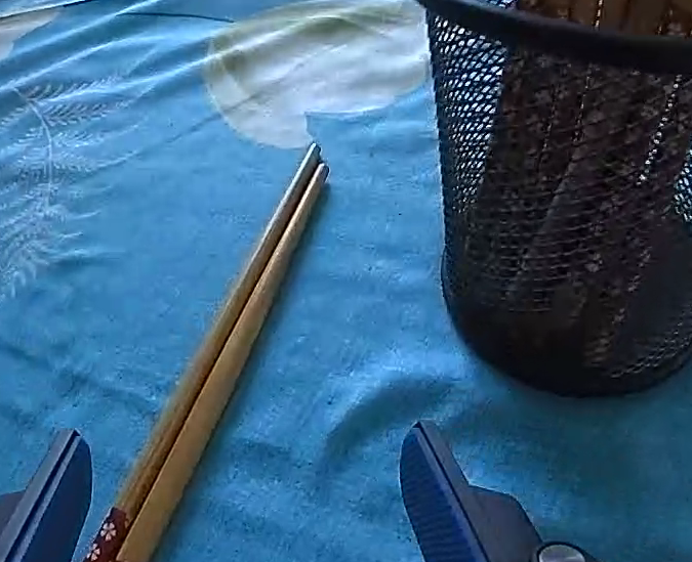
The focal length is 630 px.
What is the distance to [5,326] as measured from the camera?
19.4cm

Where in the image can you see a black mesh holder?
[599, 191]

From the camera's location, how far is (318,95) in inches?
10.11

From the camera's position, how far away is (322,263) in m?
0.194

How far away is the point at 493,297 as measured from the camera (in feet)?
0.488

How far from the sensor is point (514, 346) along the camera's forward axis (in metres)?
0.152

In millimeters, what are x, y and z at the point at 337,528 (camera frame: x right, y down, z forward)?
(-1, 57, 137)

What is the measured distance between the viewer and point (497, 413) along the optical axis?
0.496 ft

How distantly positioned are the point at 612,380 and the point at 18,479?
0.528ft

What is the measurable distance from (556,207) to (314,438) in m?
0.081

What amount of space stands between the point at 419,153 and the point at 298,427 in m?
0.112

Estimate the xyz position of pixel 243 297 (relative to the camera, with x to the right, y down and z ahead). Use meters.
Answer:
(-0.030, 0.005, 0.183)

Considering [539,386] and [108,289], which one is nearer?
[539,386]

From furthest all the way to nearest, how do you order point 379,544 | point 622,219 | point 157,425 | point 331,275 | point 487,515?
point 331,275 → point 157,425 → point 379,544 → point 622,219 → point 487,515

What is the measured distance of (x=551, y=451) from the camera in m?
0.142

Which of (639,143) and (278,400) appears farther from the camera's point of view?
(278,400)

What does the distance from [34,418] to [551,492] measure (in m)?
0.144

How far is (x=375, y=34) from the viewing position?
284 millimetres
